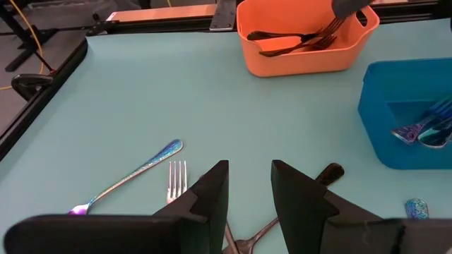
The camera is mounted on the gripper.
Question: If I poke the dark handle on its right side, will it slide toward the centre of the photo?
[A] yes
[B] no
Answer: [A]

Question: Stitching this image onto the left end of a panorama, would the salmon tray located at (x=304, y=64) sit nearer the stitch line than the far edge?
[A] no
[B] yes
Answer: [B]

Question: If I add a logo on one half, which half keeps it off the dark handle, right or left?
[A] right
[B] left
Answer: [B]

